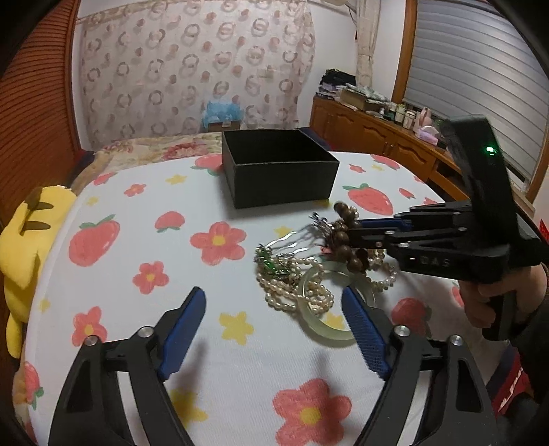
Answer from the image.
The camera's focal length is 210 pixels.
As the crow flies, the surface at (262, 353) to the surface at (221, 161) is 0.299 m.
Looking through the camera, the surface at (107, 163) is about 0.801 m away.
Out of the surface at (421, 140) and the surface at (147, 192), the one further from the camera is the surface at (421, 140).
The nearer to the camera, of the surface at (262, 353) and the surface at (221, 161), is the surface at (262, 353).
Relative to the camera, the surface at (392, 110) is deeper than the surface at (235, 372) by 1.313 m.
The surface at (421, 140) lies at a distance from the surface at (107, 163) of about 1.896 m.
